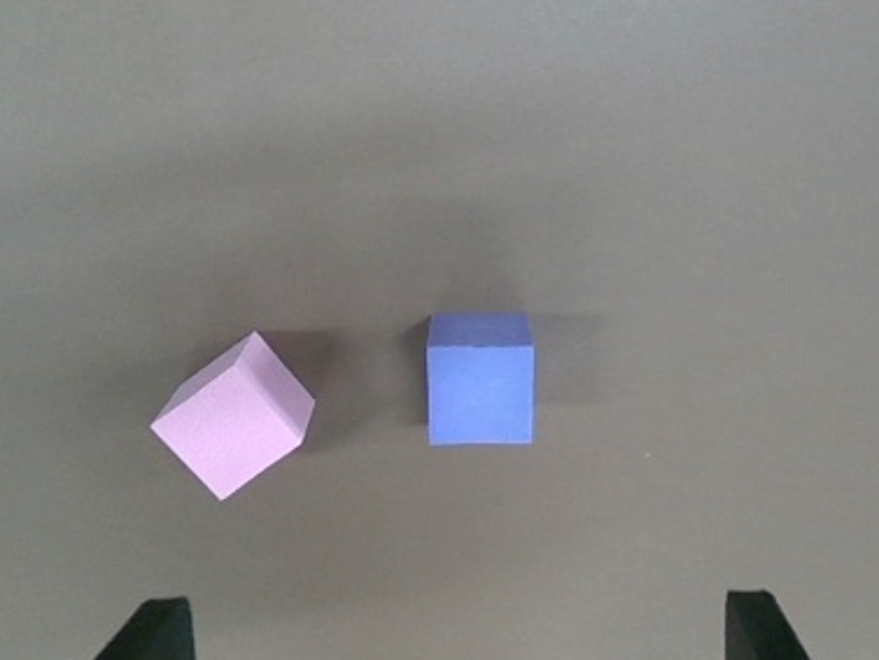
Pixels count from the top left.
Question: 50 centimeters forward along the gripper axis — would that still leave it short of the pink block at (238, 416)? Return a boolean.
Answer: false

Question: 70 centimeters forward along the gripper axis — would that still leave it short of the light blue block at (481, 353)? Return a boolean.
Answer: false

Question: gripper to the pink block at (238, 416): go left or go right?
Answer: left

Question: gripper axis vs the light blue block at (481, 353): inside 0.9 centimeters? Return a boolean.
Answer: false

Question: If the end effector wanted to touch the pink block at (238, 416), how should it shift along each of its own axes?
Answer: left 14.3 centimeters / down 5.4 centimeters / forward 33.5 centimeters

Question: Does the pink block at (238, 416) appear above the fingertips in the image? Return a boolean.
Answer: true

